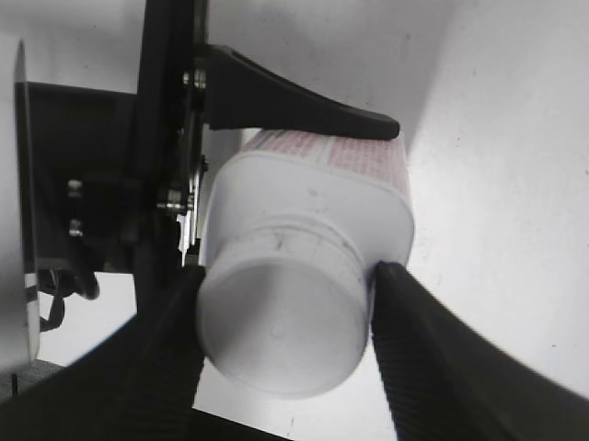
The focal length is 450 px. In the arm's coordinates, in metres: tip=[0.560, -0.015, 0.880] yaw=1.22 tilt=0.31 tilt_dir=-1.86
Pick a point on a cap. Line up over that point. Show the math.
Cap: at (281, 322)
Where the gripper would land: (292, 298)
Offset right in the image ≈ 0.005 m (as if seen from straight overhead; perspective puts the point's pixel left of the landing spot)
Offset up in the image ≈ 0.012 m (as if seen from straight overhead; perspective puts the point's pixel below the landing spot)
Image right, in the arm's axes = (cos(yaw), sin(yaw)) = (cos(1.22), sin(1.22)) = (0.344, 0.939)
Image up, in the arm's axes = (-sin(yaw), cos(yaw)) = (-0.939, 0.344)
Move = offset right * image right + offset up * image up = 0.005 * (0.344, 0.939) + 0.012 * (-0.939, 0.344) = (-0.010, 0.009) m
Target = tip + move = (0.560, -0.015) + (-0.010, 0.009) = (0.550, -0.006) m
Distance to move = sqrt((-0.010)^2 + 0.009^2) = 0.013 m
Lined up already (within 0.02 m)? 0.013 < 0.02, so yes
